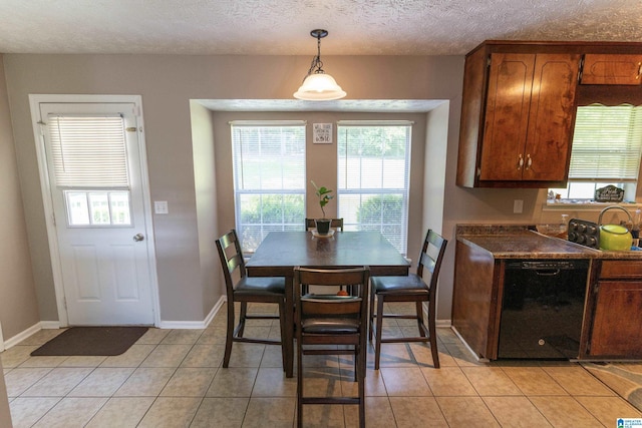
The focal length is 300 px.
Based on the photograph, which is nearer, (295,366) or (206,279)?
(295,366)

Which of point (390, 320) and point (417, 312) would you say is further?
point (390, 320)

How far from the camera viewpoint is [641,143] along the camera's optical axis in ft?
8.85

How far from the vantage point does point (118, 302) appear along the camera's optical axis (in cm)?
288

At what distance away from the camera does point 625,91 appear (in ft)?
7.88

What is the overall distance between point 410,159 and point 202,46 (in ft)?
7.34

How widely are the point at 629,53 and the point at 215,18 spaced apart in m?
3.06

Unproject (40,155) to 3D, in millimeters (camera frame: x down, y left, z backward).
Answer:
(-509, 2455, -2635)

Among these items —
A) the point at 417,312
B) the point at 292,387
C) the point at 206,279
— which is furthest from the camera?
the point at 206,279

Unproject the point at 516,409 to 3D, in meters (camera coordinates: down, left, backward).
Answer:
(1.23, -1.23, -1.90)

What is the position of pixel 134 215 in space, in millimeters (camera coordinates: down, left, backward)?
(9, 1695, -2740)

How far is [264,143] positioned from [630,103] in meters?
3.22

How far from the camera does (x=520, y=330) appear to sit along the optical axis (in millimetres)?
2238

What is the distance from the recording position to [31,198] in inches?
106

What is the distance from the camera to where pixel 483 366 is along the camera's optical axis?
2.31 meters

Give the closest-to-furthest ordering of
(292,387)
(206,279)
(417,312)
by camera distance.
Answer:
(292,387) → (417,312) → (206,279)

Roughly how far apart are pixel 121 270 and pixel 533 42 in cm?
393

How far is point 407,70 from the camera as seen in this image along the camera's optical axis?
2.57 meters

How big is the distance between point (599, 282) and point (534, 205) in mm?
814

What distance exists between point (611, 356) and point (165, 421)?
3.18 metres

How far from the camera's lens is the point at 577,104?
2.31 metres

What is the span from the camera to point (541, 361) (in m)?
2.35

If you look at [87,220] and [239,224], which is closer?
[87,220]
